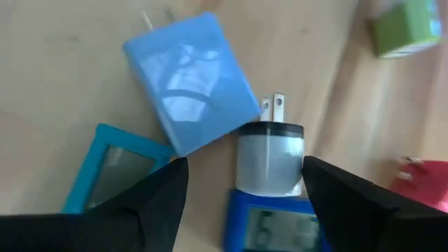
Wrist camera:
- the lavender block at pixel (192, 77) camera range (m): 0.103
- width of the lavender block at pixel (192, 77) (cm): 4.4
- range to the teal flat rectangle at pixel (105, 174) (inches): 4.1
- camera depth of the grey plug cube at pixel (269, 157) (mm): 105
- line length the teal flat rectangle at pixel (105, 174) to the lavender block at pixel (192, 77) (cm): 6.1
